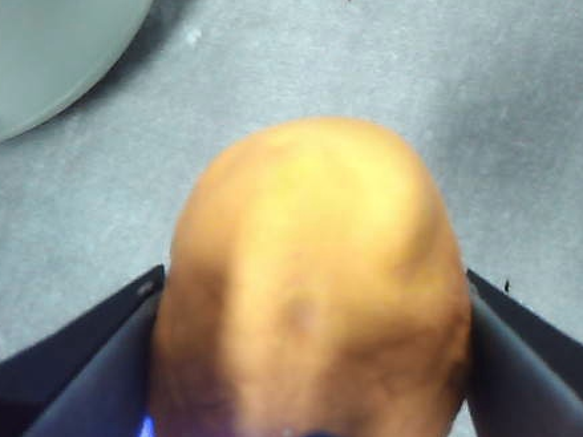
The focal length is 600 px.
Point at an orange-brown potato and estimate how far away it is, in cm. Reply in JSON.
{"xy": [312, 234], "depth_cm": 9.1}
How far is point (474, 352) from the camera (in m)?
0.113
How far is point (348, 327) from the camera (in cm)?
8.7
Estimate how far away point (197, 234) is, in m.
0.100
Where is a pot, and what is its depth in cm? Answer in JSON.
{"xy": [35, 8], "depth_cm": 23.8}
